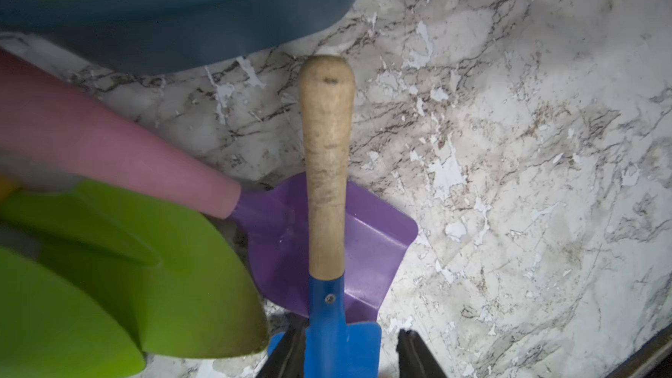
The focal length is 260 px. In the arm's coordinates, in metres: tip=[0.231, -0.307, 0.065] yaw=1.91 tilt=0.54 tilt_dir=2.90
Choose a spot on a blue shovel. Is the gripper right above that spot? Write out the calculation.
Blue shovel: pixel (343, 347)
Going straight down, the gripper lands at: (329, 305)
Gap right in the image ≈ 0.010 m
Gap up in the image ≈ -0.026 m
Image right, in the arm's axes = (cos(yaw), sin(yaw)) = (cos(1.91), sin(1.91)) = (-0.333, 0.943)
Image up, in the arm's axes = (-sin(yaw), cos(yaw)) = (-0.943, -0.333)
Move = gap right · image right + gap up · image up = 0.010 · (-0.333, 0.943) + (-0.026) · (-0.943, -0.333) = (0.021, 0.018) m
New position = tip + move = (0.231, -0.307) + (0.021, 0.018) = (0.252, -0.289) m
Distance to move = √(0.021² + 0.018²) = 0.028 m
Lined up (within 0.02 m)? 0.028 ≥ 0.02, so no
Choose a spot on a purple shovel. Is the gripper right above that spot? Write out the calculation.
Purple shovel: pixel (57, 128)
Going straight down, the gripper lands at: (329, 305)
Gap right in the image ≈ -0.084 m
Gap up in the image ≈ 0.070 m
Image right, in the arm's axes = (cos(yaw), sin(yaw)) = (cos(1.91), sin(1.91)) = (-0.333, 0.943)
Image up, in the arm's axes = (-sin(yaw), cos(yaw)) = (-0.943, -0.333)
Move = gap right · image right + gap up · image up = -0.084 · (-0.333, 0.943) + 0.070 · (-0.943, -0.333) = (-0.038, -0.103) m
New position = tip + move = (0.231, -0.307) + (-0.038, -0.103) = (0.193, -0.410) m
Distance to move = √((-0.038)² + (-0.103)²) = 0.110 m
Lined up (within 0.02 m)? 0.110 ≥ 0.02, so no
